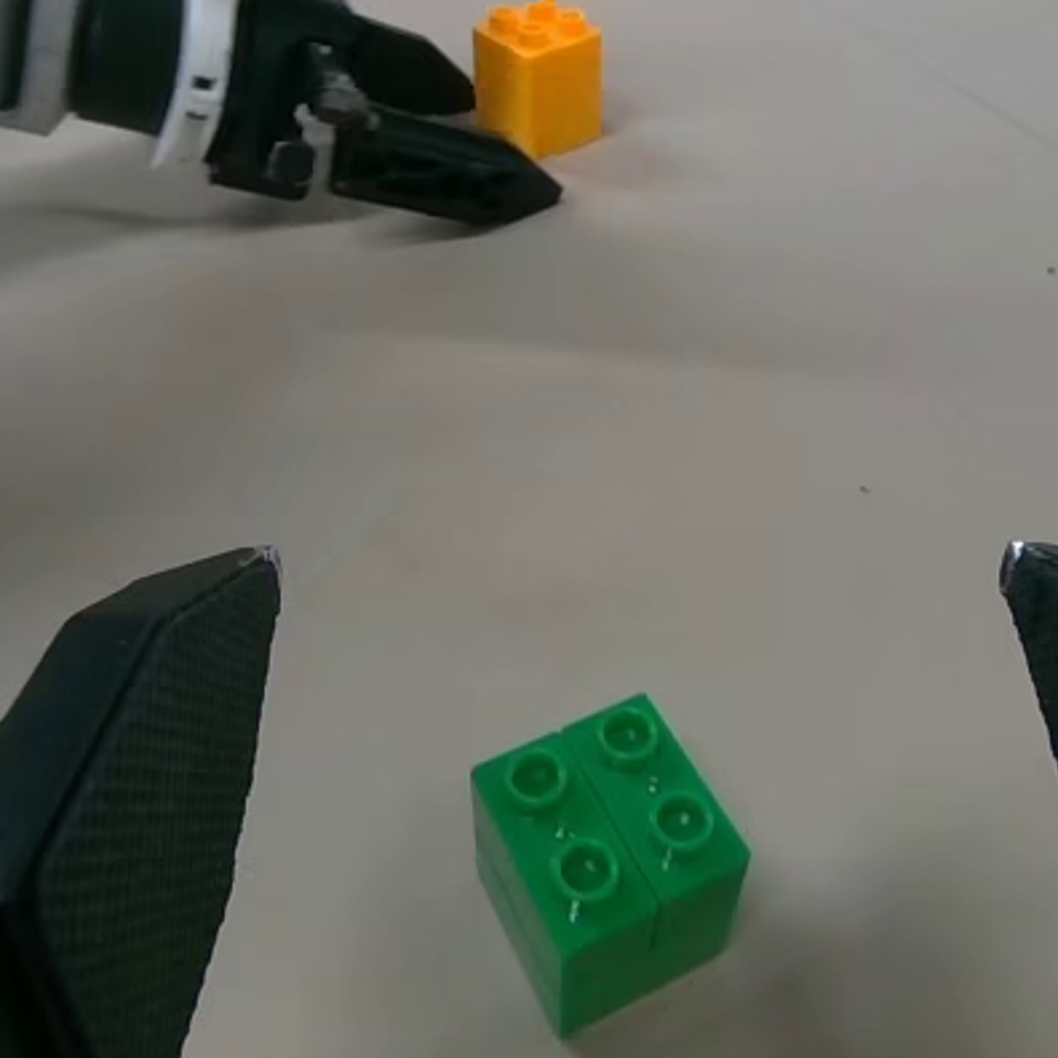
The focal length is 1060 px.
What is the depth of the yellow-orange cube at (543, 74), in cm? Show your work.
True size ≈ 4.0 cm
Edges: (476, 74), (599, 74)
Size in the image = 599 − 476 = 123 px
Distance from the camera = focal length × true size ÷ size in the image = 1060 × 4.0 ÷ 123 = 34.5 cm
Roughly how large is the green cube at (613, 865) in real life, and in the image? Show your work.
True size ≈ 4.2 cm
Edges: (549, 736), (671, 980)
Size in the image = √((671 − 549)² + (980 − 736)²) = 273 px
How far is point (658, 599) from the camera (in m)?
0.220
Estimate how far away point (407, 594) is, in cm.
22.2
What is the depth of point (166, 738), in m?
0.072
